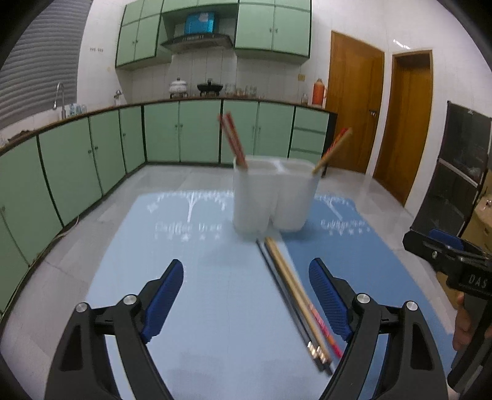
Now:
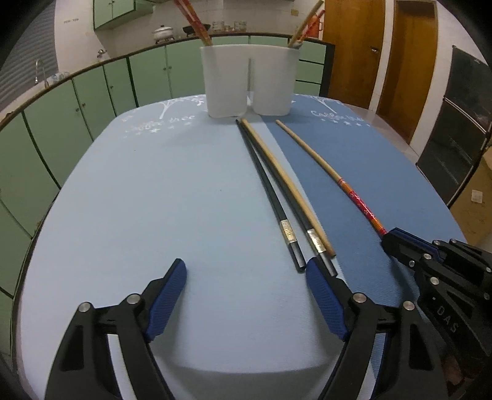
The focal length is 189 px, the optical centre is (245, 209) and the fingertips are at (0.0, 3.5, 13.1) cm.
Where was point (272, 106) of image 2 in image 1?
[290, 224]
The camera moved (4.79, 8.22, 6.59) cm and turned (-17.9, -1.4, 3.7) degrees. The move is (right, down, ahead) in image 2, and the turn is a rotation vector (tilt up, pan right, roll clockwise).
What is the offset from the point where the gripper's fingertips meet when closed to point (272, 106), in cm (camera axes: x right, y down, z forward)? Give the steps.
In image 1: (290, 224)
Lens distortion: too large to triangulate
Estimated depth ~ 27.5 cm
Right of the camera ~ 4.4 cm
Down from the camera ~ -16.8 cm
Offset = (right, down, depth) - fingertips = (4.4, -16.8, 27.5) - (0.0, 3.5, 13.1) = (4.4, -20.3, 14.4) cm
Would the fingertips close on that exact spot? no
